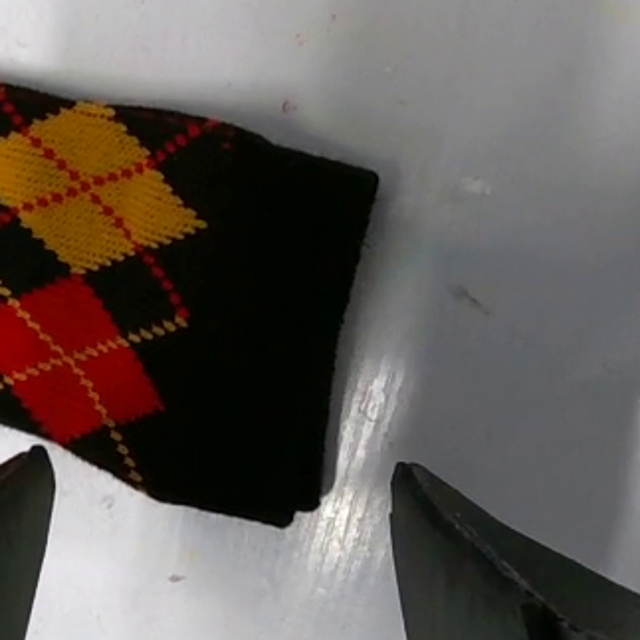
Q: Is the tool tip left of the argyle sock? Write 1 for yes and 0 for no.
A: 0
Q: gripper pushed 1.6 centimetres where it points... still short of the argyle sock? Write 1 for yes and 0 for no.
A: 1
